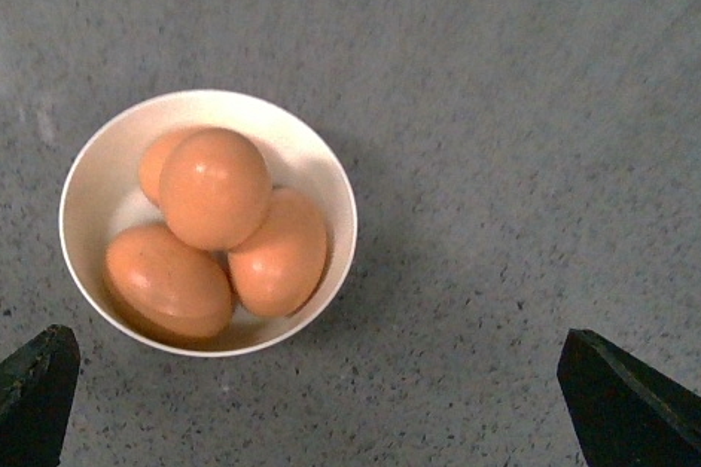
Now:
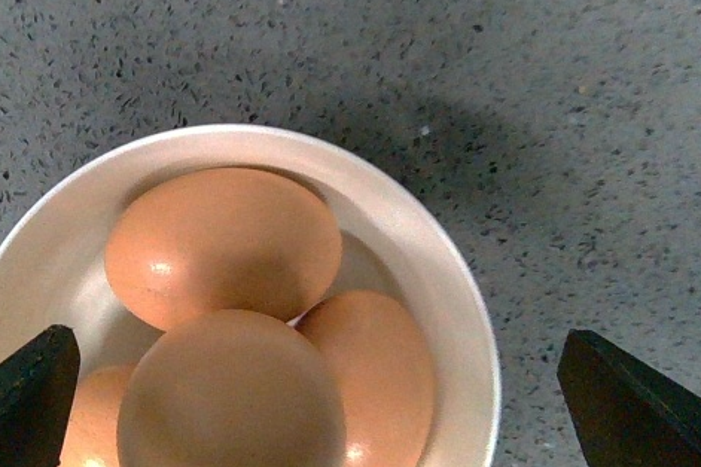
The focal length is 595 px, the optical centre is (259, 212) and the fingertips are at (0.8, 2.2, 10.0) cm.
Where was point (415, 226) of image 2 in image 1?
[313, 149]
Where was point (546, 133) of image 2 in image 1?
[383, 144]
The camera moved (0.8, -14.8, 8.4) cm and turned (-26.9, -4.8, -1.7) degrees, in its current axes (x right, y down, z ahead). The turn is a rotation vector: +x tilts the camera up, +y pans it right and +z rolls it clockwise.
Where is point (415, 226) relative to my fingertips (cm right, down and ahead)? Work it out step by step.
In image 1: (313, 149)
Lens distortion: small
Without the rotation = (313, 149) rotated by (26.9, 4.8, 1.7) degrees = (387, -174)
Shift in y = -174 - 226 = -400 px
Pixels from centre = -174 - 212 = -386 px
Depth = (focal length × move down - pixels from centre × move ahead) / shift = (595 × (-14.8) - (-386) × 8.4) / (-400) = (-8806 - (-3242.4)) / (-400) = -5563.6 / (-400) = 13.9 cm
Right of the camera = (x - centre x) × depth / focal length = (415 - 259) × 13.9 / 595 = 3.6 cm
Down from the camera = (y - centre y) × depth / focal length = (226 - 212) × 13.9 / 595 = 0.3 cm
Offset = (right, down, depth) - fingertips = (3.6, 0.3, 13.9) - (0.8, 2.2, 10.0) = (2.8, -1.9, 3.9) cm
Between the fingers? no
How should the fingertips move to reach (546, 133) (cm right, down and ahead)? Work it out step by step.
In image 1: (383, 144)
Lens distortion: small
Without the rotation = (383, 144) rotated by (26.9, 4.8, 1.7) degrees = (474, -181)
Shift in y = -181 - 133 = -314 px
Pixels from centre = -181 - 212 = -393 px
Depth = (focal length × move down - pixels from centre × move ahead) / shift = (595 × (-14.8) - (-393) × 8.4) / (-314) = (-8806 - (-3301.2)) / (-314) = -5504.8 / (-314) = 17.5 cm
Right of the camera = (x - centre x) × depth / focal length = (546 - 259) × 17.5 / 595 = 8.4 cm
Down from the camera = (y - centre y) × depth / focal length = (133 - 212) × 17.5 / 595 = -2.3 cm
Offset = (right, down, depth) - fingertips = (8.4, -2.3, 17.5) - (0.8, 2.2, 10.0) = (7.6, -4.5, 7.5) cm
Between the fingers? no
